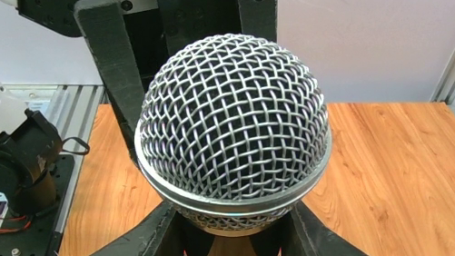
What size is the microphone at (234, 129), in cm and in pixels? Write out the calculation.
Actual size ≈ 4.7 cm
Edge pixels: (165, 199), (301, 62)
Size in the image = √((301 - 165)² + (199 - 62)²) = 193 px
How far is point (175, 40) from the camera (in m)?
0.193
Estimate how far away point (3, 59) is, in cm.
73.3
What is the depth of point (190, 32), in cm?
19.3
